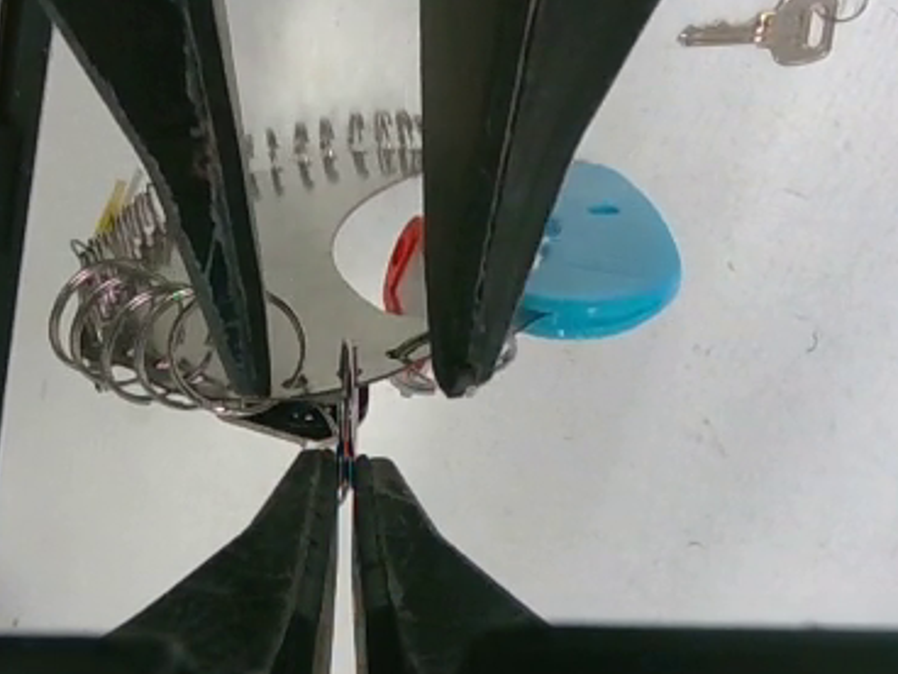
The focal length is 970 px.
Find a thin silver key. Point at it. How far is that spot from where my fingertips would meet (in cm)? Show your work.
Where the fingertips would meet: pixel (344, 477), depth ~ 14.9 cm
Thin silver key: pixel (794, 30), depth ~ 33.4 cm
Ahead = object depth - fingertip depth = 33.4 - 14.9 = 18.5 cm
Right of the fingertips ~ 15.4 cm
Down from the fingertips ~ -13.3 cm
Straight-line distance = sqrt(ahead**2 + right**2 + down**2) = sqrt(18.5**2 + 15.4**2 + (-13.3)**2) = 27.5 cm
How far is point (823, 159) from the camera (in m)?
0.356
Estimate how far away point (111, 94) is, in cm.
8.4
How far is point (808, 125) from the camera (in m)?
0.350
